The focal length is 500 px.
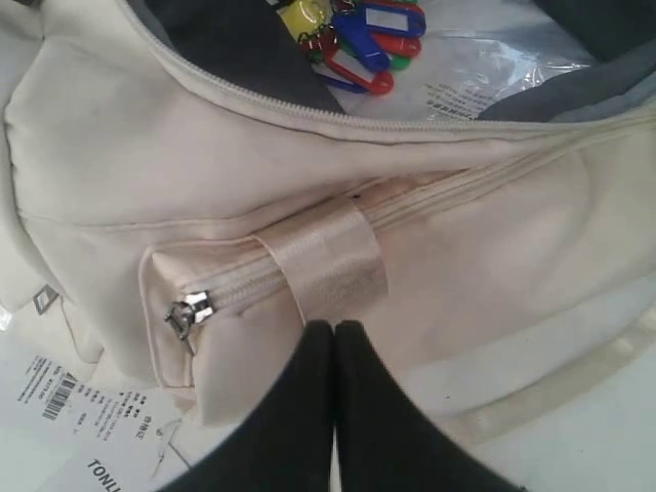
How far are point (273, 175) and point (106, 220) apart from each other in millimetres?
50

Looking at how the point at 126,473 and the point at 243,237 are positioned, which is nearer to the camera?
the point at 243,237

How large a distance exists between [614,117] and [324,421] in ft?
0.71

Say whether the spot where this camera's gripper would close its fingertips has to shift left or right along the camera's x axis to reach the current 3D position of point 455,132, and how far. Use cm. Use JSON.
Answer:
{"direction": "right", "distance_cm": 4.3}

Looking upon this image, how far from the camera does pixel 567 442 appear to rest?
29.0 centimetres

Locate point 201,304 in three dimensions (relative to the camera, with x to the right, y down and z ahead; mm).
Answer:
(-36, 23, 143)

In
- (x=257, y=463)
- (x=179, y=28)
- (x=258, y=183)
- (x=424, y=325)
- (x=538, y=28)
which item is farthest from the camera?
(x=538, y=28)

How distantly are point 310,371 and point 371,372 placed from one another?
1.1 centimetres

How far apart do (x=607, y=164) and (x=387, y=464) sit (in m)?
0.27

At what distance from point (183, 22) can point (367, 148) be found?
10.4 centimetres

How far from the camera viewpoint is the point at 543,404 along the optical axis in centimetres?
29.8

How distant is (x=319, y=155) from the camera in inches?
6.27

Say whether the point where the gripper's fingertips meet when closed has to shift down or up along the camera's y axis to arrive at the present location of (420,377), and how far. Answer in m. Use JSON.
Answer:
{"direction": "down", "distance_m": 0.060}

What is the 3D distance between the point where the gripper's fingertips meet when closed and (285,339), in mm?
52

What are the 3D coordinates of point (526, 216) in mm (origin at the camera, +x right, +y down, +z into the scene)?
(96, -3, 244)

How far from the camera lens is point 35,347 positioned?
0.30 m

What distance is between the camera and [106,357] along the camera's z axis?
0.790ft

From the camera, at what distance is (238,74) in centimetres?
21.0

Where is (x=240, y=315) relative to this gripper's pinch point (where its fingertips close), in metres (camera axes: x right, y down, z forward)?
(-0.027, -0.005, 0.030)

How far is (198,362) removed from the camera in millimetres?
162

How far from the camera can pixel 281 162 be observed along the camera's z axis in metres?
0.15

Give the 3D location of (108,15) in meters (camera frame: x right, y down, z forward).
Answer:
(-0.076, -0.072, 0.177)

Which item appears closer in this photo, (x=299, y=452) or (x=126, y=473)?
(x=299, y=452)

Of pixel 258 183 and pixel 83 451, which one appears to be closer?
pixel 258 183

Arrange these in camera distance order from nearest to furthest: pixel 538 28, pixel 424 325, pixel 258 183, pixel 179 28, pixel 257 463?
pixel 257 463 → pixel 258 183 → pixel 179 28 → pixel 424 325 → pixel 538 28

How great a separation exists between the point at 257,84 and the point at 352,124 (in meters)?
0.07

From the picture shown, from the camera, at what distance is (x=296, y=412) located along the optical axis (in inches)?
3.08
